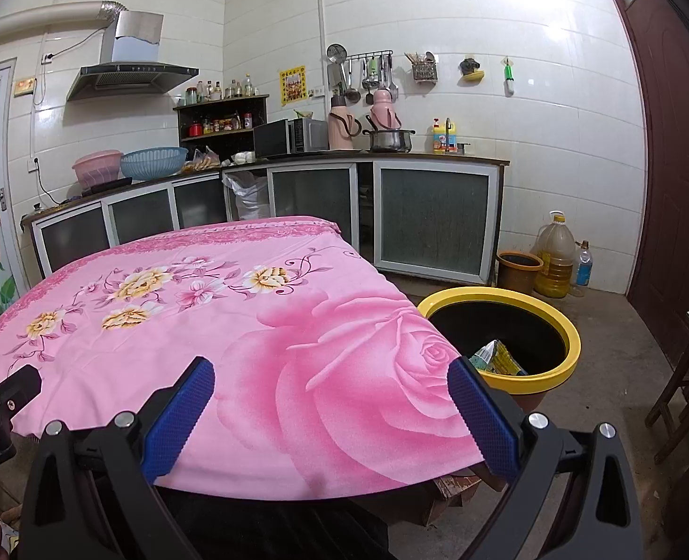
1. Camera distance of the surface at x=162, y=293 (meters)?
0.398 m
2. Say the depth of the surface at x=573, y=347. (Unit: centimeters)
30.2 cm
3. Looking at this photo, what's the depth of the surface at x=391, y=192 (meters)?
1.380 m
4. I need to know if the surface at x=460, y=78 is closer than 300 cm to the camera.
Yes
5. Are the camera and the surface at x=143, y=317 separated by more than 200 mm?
Yes
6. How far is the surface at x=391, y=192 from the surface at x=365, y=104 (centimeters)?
87.0 cm
